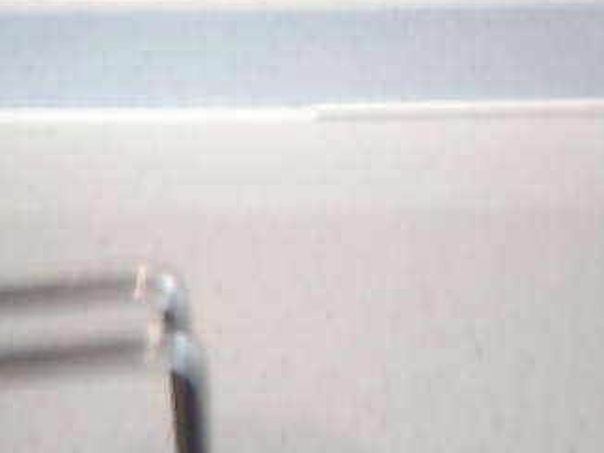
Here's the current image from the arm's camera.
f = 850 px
Which is more close to camera, the spot at pixel (15,101) or the spot at pixel (545,254)? The spot at pixel (545,254).
Range to the spot at pixel (442,47)? 39.5cm.
At what distance from the camera does the spot at pixel (379,401) appear? 22.4cm.
Which is farther away in this picture, the spot at pixel (353,71) or the spot at pixel (478,219)? The spot at pixel (353,71).
Find the depth of the spot at pixel (463,261). 29.1cm.
Any idea how far the spot at pixel (463,261) is from the spot at pixel (545,254)? 2.9cm.
Distance, the spot at pixel (15,101) to the spot at pixel (353,71)? 15.9cm.
What's the length of the vector from the spot at pixel (478,219) to the spot at pixel (442,47)? 10.9cm.
